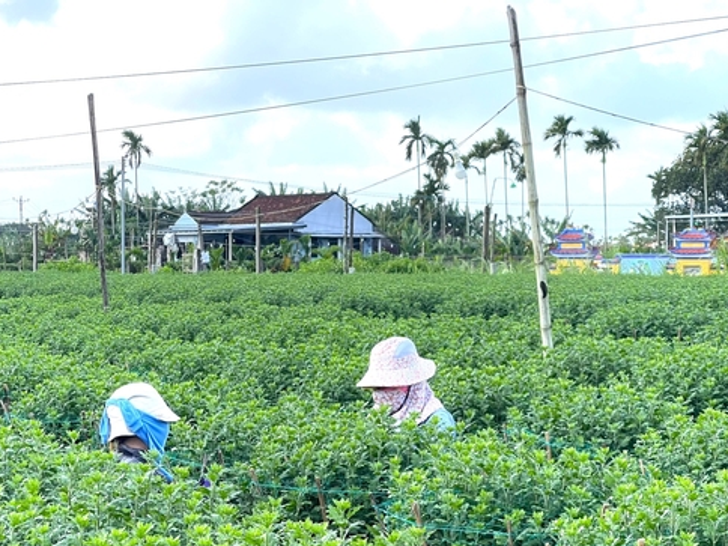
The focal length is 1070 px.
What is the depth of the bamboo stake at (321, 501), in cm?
690.2
